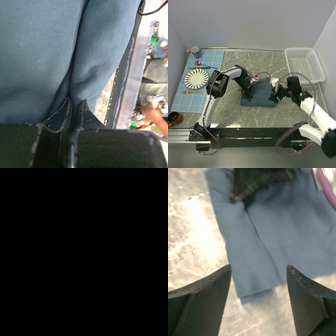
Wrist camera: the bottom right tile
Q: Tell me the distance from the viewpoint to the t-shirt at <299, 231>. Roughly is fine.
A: 284mm
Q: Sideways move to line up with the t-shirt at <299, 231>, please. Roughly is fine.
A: 78mm right
